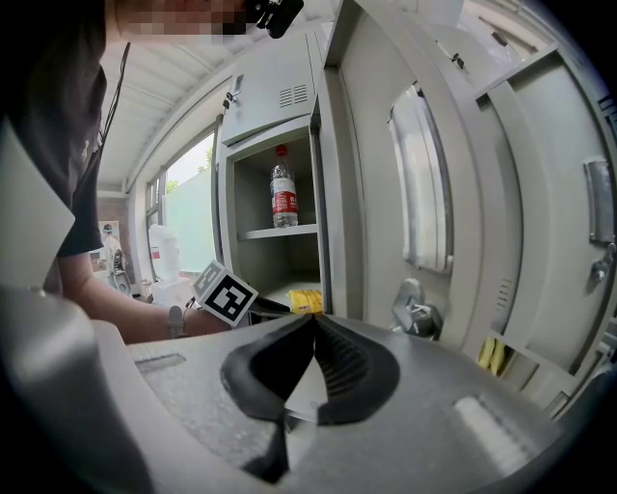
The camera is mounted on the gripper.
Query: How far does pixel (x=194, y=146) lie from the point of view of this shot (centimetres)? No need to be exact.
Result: 145 cm
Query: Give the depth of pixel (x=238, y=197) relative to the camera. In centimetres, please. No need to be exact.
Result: 38 cm
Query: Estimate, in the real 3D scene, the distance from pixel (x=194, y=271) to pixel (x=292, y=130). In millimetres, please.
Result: 2175 mm
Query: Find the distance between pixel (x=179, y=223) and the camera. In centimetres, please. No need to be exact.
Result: 167 cm
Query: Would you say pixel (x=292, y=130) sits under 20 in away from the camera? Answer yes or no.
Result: yes
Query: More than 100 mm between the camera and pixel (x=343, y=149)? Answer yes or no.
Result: yes
